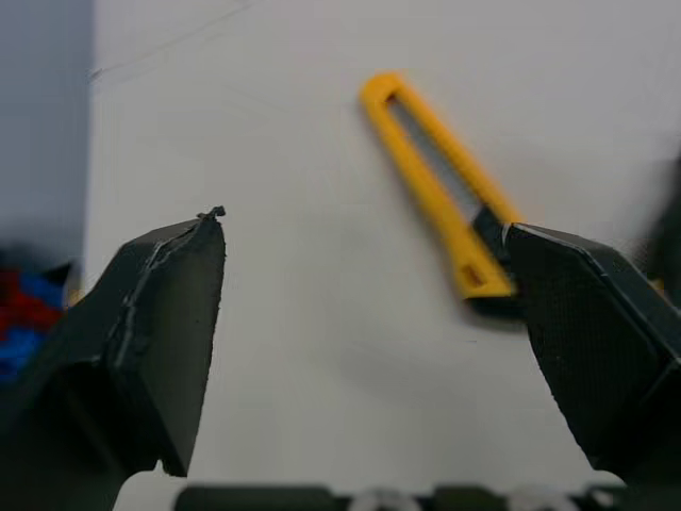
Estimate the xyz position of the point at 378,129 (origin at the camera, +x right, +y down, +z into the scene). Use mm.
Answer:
(21, -67, 221)

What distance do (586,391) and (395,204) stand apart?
0.14m

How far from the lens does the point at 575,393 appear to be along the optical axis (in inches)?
2.82

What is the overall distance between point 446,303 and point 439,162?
0.240 feet

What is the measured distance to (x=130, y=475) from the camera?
0.07 meters

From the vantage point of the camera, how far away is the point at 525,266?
8.9 cm

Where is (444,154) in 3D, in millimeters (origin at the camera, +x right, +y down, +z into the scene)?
(52, -49, 204)

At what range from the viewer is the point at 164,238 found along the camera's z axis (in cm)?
7.2

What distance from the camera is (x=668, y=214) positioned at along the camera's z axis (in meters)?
0.16

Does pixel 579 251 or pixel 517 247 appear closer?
pixel 579 251

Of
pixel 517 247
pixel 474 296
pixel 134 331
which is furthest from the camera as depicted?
pixel 474 296

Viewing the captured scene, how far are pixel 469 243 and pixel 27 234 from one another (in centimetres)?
98.7

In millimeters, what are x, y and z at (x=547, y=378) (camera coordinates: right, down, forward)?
(41, 24, 81)

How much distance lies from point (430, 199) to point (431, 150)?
3.4 centimetres

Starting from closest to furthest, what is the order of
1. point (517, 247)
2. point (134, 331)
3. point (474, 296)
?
point (134, 331) < point (517, 247) < point (474, 296)

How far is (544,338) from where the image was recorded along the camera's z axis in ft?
0.27

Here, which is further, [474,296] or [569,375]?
[474,296]

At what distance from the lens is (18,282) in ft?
2.81

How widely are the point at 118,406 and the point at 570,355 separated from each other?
0.07 meters

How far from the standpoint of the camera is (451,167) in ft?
0.65

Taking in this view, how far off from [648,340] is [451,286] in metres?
0.12

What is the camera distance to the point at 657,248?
15.7 centimetres
